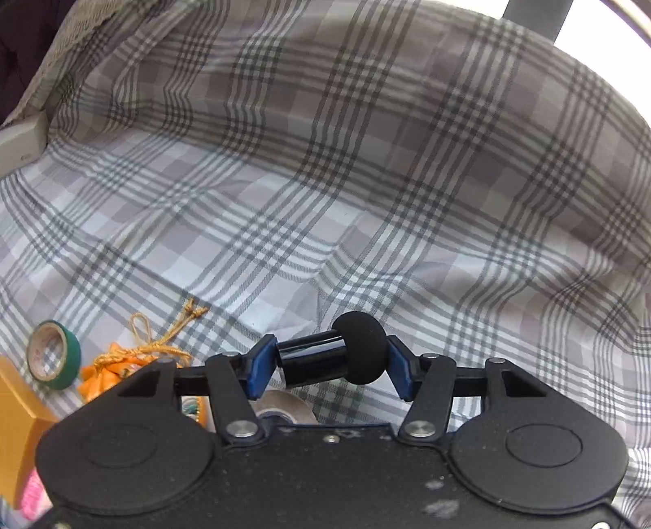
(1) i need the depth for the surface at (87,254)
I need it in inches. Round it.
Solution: 8 inches.
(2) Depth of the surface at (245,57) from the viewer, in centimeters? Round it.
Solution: 23 centimeters.
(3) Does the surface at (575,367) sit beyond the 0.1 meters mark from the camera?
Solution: Yes.
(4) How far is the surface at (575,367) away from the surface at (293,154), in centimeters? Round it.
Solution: 36 centimeters.
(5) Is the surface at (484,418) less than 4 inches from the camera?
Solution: Yes.
